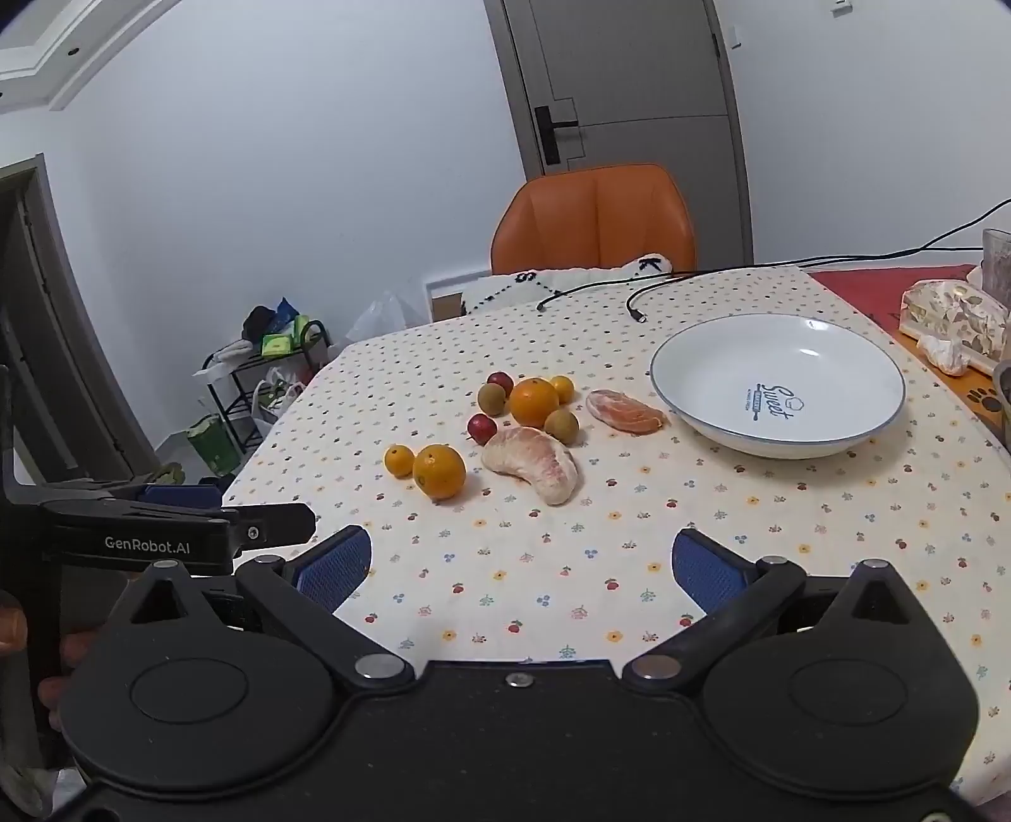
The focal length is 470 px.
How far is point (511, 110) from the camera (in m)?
1.505
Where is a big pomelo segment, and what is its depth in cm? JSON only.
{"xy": [534, 461], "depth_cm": 32.9}
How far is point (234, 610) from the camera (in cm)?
7.3
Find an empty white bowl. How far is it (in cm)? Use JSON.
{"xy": [777, 382], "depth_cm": 35.9}
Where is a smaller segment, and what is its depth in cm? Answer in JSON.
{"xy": [625, 411], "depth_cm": 35.2}
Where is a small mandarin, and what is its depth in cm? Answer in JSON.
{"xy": [399, 461], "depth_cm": 36.6}
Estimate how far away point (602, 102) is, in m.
1.478
